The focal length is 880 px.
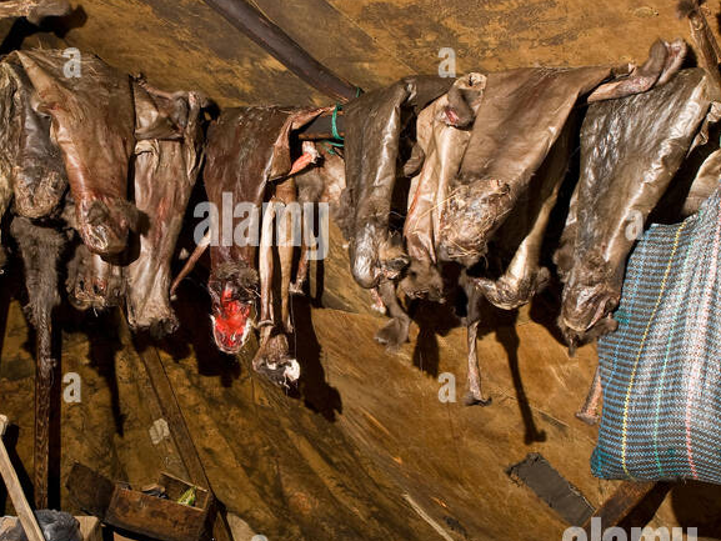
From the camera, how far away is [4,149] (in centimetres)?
281

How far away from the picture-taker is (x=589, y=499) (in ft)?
11.4

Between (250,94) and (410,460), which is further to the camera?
(410,460)

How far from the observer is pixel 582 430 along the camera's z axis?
3.24m

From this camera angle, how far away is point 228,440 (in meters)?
4.91

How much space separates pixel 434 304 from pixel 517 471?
0.79 metres

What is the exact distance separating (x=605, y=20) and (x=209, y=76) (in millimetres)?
1430

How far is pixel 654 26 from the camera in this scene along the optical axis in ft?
7.83

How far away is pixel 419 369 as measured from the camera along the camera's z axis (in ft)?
11.7

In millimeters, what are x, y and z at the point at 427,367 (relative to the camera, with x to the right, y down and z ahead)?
(257, 387, 3535)

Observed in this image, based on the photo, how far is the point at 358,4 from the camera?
2690mm

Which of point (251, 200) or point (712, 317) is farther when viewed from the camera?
point (251, 200)

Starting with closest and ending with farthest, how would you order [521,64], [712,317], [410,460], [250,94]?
[712,317] < [521,64] < [250,94] < [410,460]

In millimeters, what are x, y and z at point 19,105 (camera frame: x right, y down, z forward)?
(-1124, -543, 2810)

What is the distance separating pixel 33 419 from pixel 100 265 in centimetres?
232

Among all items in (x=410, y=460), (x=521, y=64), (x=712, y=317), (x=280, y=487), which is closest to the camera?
(x=712, y=317)

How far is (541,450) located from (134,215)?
1.79 metres

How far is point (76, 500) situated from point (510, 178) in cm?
344

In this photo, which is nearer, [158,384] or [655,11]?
[655,11]

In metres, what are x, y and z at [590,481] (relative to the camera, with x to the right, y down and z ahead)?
(0.85, 0.79, 3.41)

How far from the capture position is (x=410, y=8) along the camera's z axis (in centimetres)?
263

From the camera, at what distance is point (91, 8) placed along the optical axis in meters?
3.10

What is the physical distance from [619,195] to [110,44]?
1.95 meters
